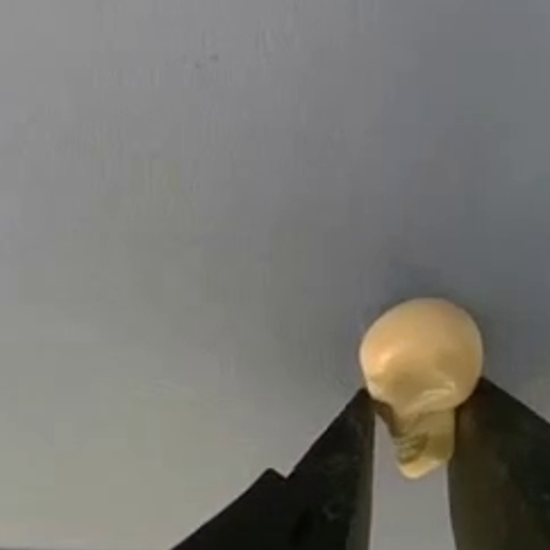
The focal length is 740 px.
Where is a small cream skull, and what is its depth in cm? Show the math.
Location: (421, 373)
Edge pixels: (400, 303), (453, 436)
Span in pixels = sqrt((453 - 400)^2 + (436 - 303)^2) = 143 px
True span ≈ 1.9 cm
Depth = focal length * true span / span in pixels = 740 * 1.9 / 143 = 9.8 cm
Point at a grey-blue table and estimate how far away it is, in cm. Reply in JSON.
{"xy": [37, 164], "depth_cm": 10.3}
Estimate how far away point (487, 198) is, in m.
0.097
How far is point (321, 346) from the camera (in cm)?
10.7
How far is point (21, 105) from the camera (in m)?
0.100
